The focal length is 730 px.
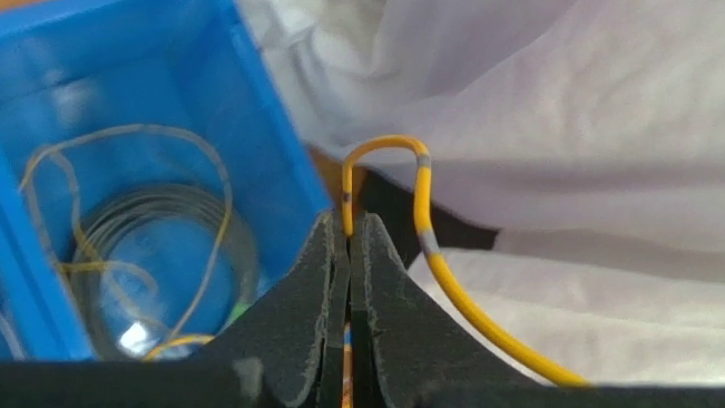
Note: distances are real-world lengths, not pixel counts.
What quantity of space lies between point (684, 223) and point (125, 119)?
352 millimetres

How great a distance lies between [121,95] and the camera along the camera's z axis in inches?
18.14

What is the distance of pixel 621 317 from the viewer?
0.227 m

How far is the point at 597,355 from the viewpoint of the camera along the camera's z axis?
24.7 cm

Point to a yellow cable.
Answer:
(442, 266)

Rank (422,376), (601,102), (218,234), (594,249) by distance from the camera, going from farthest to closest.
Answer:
(218,234) → (594,249) → (601,102) → (422,376)

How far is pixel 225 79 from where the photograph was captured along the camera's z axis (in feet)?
1.381

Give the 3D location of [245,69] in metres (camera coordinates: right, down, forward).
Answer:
(-0.065, -0.074, 0.394)

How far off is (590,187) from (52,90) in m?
0.338

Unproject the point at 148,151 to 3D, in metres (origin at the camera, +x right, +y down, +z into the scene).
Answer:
(-0.138, -0.035, 0.463)

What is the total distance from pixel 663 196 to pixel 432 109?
5.27 inches

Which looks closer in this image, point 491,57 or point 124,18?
point 491,57

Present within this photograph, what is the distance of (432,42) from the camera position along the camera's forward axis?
0.361 m

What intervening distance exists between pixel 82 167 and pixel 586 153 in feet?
1.040

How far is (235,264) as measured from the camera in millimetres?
473

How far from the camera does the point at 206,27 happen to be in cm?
41.1

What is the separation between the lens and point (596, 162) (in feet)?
0.798

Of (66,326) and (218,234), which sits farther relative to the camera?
(218,234)
